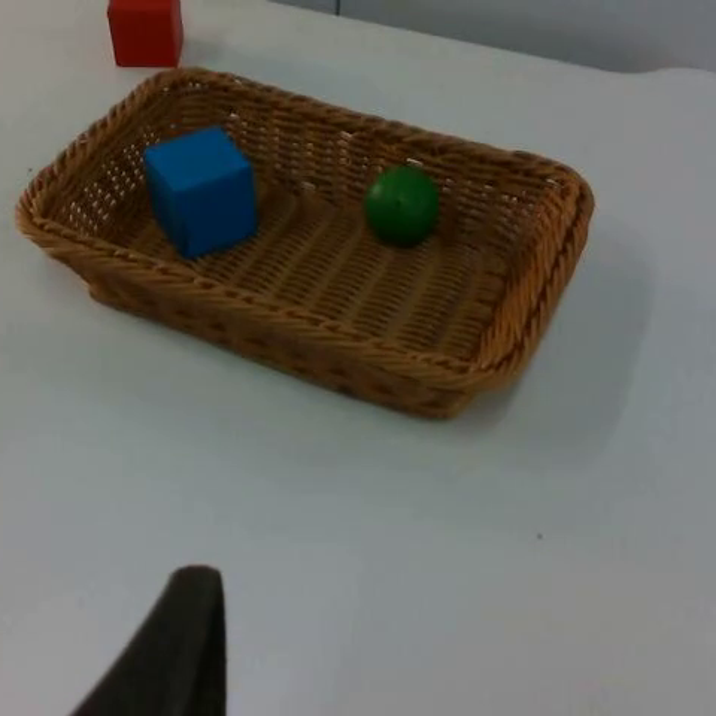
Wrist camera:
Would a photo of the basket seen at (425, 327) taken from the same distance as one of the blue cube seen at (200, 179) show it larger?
Yes
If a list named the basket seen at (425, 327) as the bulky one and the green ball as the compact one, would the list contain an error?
No
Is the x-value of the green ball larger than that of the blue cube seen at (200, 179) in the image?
Yes
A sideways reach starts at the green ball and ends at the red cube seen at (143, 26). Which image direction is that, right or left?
Left
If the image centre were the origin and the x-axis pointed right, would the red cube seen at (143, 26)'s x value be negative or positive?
Negative
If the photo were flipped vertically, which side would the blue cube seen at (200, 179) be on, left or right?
Left
